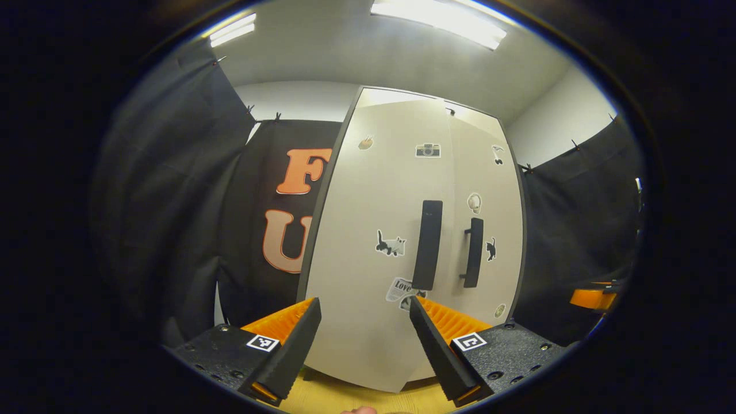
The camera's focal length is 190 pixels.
Distance of the spot at <283, 136> from the lens (centimetres)?
Answer: 89.0 centimetres.
How far does the spot at <244, 122> lie from the point of view of this shot (centimetres)?
Answer: 75.3 centimetres.
How far is the spot at <501, 295> from where the picture was taken (centimetres)?
Answer: 30.2 centimetres.
Which object lies further away from the lens, the spot at <241, 170> or the spot at <211, 226>?
Answer: The spot at <241, 170>.
how far between the spot at <226, 271> and the spot at <501, 295>
I need it in centimetres.
Answer: 113.0 centimetres.
Estimate the distance between the camera and the spot at <226, 271>. I need it in centimetres.
Answer: 70.2 centimetres.
I'd like to know the distance between the spot at <211, 226> and the spot at <283, 136>. I need it in centimetres.
Answer: 67.2 centimetres.
